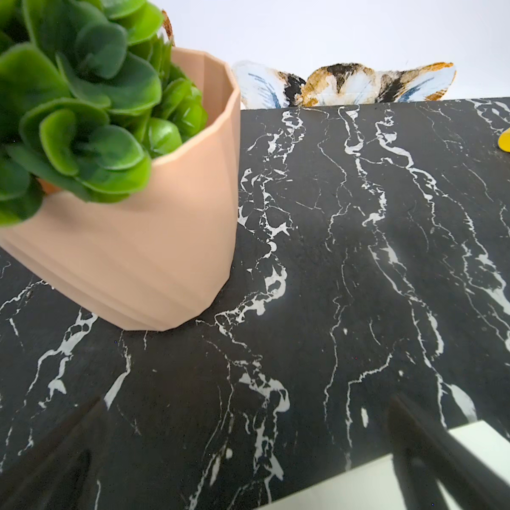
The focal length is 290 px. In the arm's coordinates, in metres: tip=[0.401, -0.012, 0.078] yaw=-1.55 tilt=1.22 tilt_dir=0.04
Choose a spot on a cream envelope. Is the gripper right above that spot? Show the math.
Cream envelope: at (479, 437)
Going straight down, the gripper lands at: (256, 451)
Error right in the image ≈ 0.110 m
Error up in the image ≈ 0.003 m
Image right, in the arm's axes = (cos(yaw), sin(yaw)) = (cos(-1.55), sin(-1.55)) = (0.021, -1.000)
Image up, in the arm's axes = (-sin(yaw), cos(yaw)) = (1.000, 0.021)
Move = error right * image right + error up * image up = 0.110 * (0.021, -1.000) + 0.003 * (1.000, 0.021) = (0.005, -0.110) m
New position = tip + move = (0.401, -0.012) + (0.005, -0.110) = (0.406, -0.122) m
Length of the move = sqrt(0.005^2 + (-0.110)^2) = 0.110 m
Lined up (within 0.02 m)? 0.110 >= 0.02, so no
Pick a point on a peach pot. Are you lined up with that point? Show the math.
Peach pot: at (136, 247)
Going straight down, the gripper lands at: (256, 451)
Error right in the image ≈ -0.044 m
Error up in the image ≈ 0.050 m
Image right, in the arm's axes = (cos(yaw), sin(yaw)) = (cos(-1.55), sin(-1.55)) = (0.021, -1.000)
Image up, in the arm's axes = (-sin(yaw), cos(yaw)) = (1.000, 0.021)
Move = error right * image right + error up * image up = -0.044 * (0.021, -1.000) + 0.050 * (1.000, 0.021) = (0.049, 0.045) m
New position = tip + move = (0.401, -0.012) + (0.049, 0.045) = (0.450, 0.033) m
Length of the move = sqrt(0.049^2 + 0.045^2) = 0.067 m
Lined up (within 0.02 m)? 0.067 >= 0.02, so no
